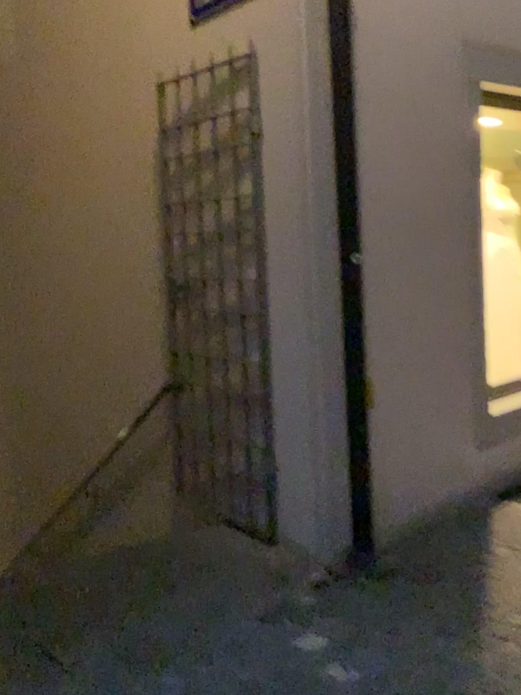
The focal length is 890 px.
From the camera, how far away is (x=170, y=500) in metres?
4.68

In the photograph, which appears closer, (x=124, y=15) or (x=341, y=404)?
(x=341, y=404)

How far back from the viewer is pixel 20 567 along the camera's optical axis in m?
3.79

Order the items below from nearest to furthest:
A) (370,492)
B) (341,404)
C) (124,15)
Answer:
(341,404) < (370,492) < (124,15)

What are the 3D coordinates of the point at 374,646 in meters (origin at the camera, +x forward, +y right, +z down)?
(2.95, 0.37, 0.96)

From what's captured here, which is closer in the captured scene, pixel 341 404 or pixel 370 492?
pixel 341 404

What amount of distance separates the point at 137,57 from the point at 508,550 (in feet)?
9.85

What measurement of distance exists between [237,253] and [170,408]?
1.11 meters

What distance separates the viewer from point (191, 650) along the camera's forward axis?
2960mm

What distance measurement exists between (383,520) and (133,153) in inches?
93.8

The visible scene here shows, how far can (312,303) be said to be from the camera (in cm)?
359

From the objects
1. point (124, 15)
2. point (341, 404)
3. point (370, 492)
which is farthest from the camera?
point (124, 15)

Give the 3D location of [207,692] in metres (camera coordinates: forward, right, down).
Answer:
(2.69, -0.15, 1.00)

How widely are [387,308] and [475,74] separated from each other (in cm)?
143

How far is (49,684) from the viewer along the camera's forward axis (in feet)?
9.11

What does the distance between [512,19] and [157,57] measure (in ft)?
6.20

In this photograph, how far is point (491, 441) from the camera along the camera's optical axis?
481 cm

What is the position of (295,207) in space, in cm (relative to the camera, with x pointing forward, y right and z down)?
(355, 14, -56)

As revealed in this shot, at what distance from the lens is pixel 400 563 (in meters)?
3.65

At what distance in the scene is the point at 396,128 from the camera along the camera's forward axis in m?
3.94

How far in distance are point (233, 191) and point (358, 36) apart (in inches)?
33.6

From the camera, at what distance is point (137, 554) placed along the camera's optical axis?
12.8 ft
